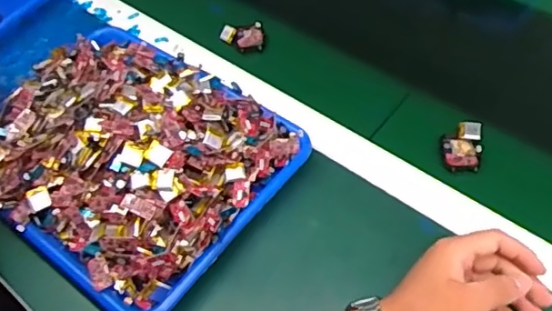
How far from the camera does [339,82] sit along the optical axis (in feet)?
2.143

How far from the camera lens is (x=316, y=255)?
1.853ft

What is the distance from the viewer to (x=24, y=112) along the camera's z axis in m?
0.578

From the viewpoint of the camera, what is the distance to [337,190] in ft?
1.892

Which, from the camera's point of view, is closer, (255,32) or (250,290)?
(250,290)

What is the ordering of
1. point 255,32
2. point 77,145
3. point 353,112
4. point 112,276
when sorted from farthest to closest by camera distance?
point 255,32
point 353,112
point 77,145
point 112,276

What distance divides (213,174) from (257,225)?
64mm

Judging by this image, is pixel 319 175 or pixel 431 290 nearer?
pixel 431 290

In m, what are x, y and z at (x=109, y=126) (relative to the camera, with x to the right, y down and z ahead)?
(-0.154, -0.027, 0.534)

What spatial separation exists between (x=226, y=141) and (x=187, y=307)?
0.532ft

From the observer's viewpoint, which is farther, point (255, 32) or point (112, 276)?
point (255, 32)

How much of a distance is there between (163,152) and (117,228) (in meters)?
0.078

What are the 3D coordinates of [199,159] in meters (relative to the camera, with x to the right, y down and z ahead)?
(-0.071, 0.004, 0.535)

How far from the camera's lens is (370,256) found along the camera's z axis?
0.577 metres

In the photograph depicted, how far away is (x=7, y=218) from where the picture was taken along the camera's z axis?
539 millimetres

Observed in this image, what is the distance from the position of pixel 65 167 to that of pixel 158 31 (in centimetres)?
24.6

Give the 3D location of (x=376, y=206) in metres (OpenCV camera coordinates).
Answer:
(0.102, 0.052, 0.583)

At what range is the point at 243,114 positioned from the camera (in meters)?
0.583

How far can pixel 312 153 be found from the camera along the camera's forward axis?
0.568 metres

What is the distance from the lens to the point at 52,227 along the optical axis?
1.774 feet

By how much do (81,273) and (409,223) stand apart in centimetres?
31.7

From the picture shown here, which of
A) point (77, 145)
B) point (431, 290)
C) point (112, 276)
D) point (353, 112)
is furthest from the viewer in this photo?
point (353, 112)

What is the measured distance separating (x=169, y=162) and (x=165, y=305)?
125 millimetres
